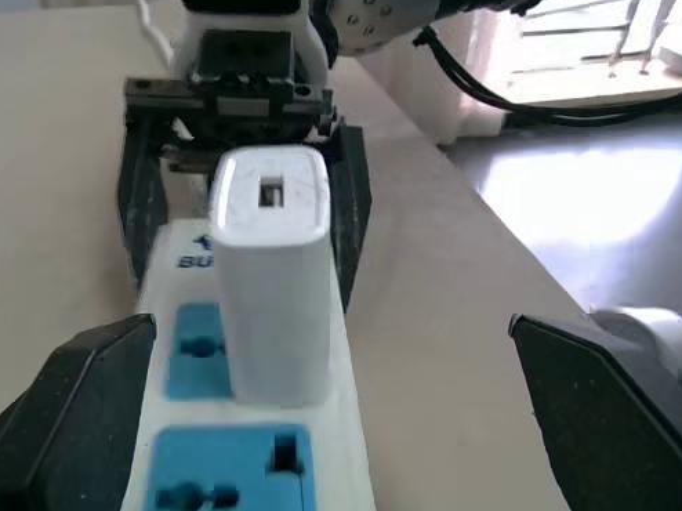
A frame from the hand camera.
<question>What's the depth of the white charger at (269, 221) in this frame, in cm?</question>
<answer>Estimated at 11.1 cm.</answer>
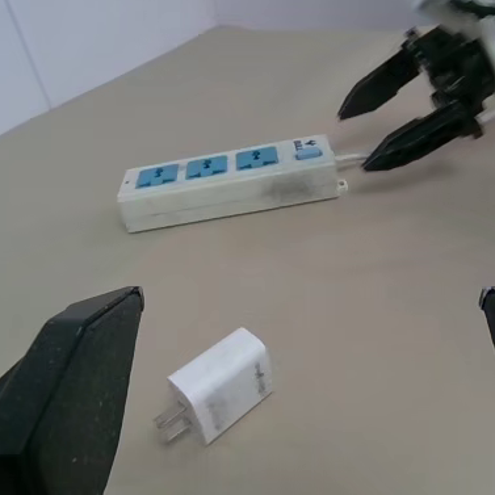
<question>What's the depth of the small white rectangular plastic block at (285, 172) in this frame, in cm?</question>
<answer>Estimated at 38.4 cm.</answer>
